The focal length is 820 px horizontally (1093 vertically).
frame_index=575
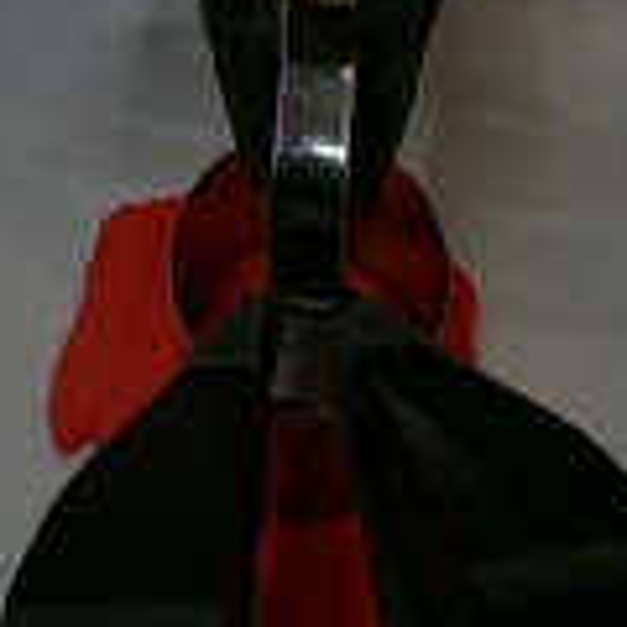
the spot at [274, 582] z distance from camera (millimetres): 140
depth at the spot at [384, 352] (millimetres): 122
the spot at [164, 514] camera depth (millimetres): 85
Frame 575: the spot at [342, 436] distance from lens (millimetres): 130
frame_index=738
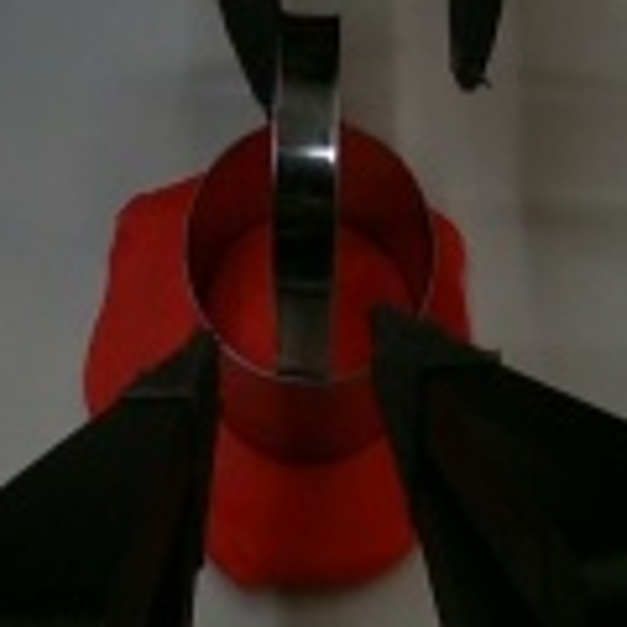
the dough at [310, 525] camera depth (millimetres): 167
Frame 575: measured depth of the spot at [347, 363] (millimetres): 123
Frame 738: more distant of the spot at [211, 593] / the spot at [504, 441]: spot at [211, 593]
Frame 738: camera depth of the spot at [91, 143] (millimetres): 216
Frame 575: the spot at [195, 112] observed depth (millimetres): 184
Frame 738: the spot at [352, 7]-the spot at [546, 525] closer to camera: spot at [546, 525]
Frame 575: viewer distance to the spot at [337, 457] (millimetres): 136
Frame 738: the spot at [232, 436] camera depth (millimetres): 174
